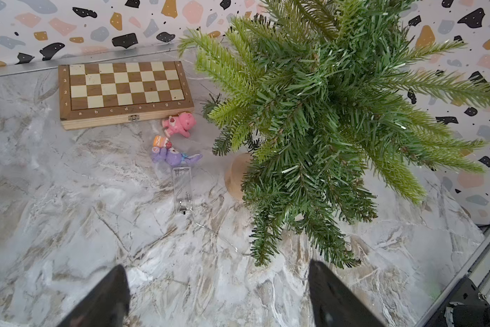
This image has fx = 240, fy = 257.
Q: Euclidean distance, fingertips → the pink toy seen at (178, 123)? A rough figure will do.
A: 39 centimetres.
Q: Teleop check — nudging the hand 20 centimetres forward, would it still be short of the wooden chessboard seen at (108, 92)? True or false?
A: True.
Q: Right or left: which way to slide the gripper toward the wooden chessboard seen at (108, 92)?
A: Left.
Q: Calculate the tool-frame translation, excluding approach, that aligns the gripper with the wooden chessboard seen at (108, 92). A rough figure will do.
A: Left 21 centimetres; down 4 centimetres.
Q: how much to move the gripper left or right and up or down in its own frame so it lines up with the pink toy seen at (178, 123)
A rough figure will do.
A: Left 8 centimetres; down 10 centimetres.
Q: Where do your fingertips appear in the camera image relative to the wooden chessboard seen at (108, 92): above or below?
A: Below.
